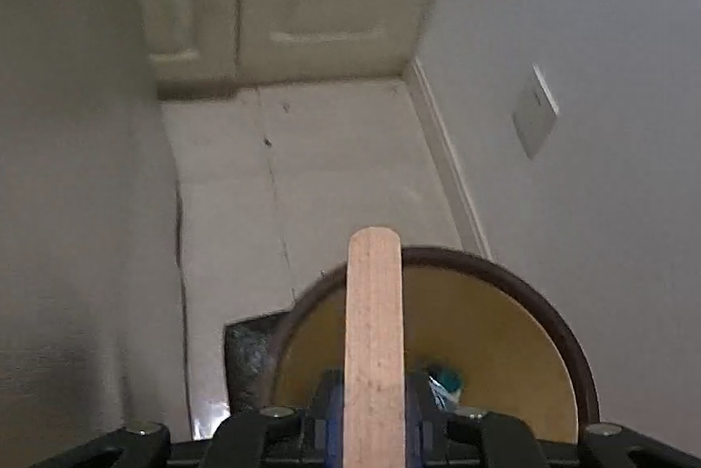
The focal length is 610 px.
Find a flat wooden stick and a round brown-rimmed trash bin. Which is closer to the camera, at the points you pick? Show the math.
Flat wooden stick: pixel (374, 368), depth: about 13.5 cm
Round brown-rimmed trash bin: pixel (507, 359), depth: about 50.4 cm
Depths: 13.5 < 50.4
Closer to the camera: flat wooden stick
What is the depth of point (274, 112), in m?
1.130
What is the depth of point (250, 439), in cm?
9.3
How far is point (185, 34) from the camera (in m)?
0.956
